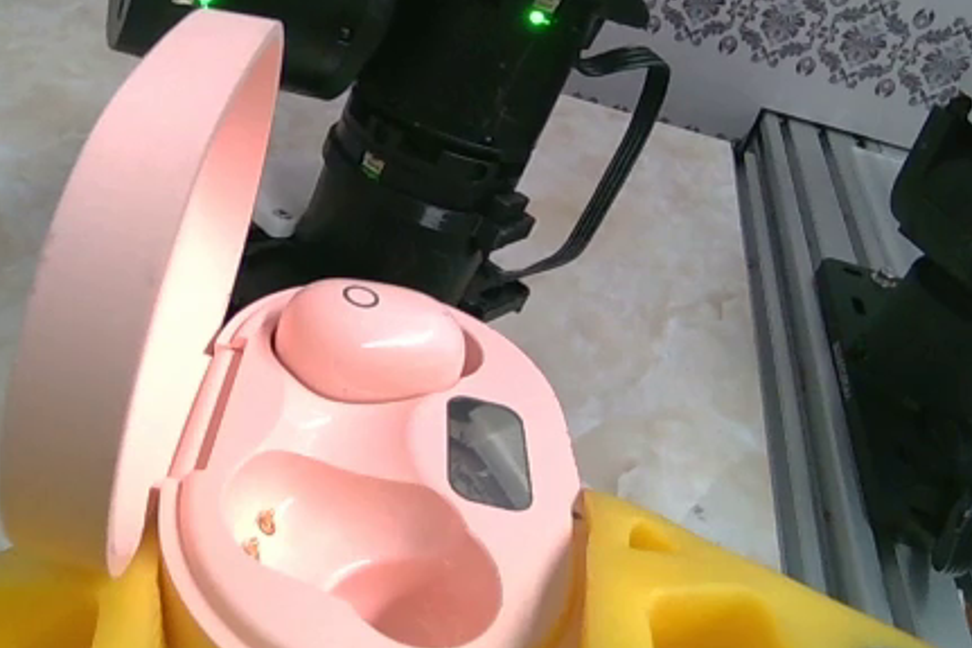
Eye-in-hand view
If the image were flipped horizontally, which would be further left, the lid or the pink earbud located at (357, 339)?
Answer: the pink earbud
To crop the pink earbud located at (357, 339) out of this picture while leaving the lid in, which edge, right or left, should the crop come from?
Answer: right
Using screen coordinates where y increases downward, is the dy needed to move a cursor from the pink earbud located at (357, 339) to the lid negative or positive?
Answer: negative
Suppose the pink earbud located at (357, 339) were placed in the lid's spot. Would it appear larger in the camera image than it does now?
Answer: yes
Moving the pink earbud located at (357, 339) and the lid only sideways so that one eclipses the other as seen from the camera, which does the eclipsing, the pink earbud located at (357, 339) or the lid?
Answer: the lid
